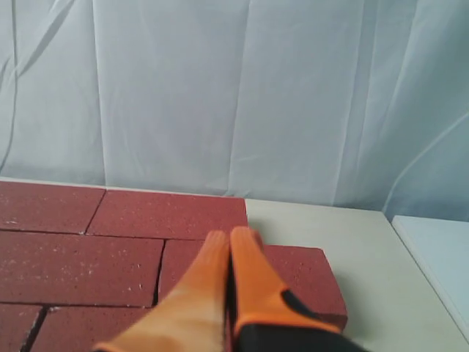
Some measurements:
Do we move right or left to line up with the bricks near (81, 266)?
left

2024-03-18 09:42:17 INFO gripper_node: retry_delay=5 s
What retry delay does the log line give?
5 s

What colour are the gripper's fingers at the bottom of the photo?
The gripper's fingers are orange, with some black parts.

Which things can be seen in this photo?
The photo shows reddish-brown bricks, a pale flat surface, a whitish sheet hanging behind them, and the gripper's fingers.

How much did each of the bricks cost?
I can't tell what the bricks cost from a photo.

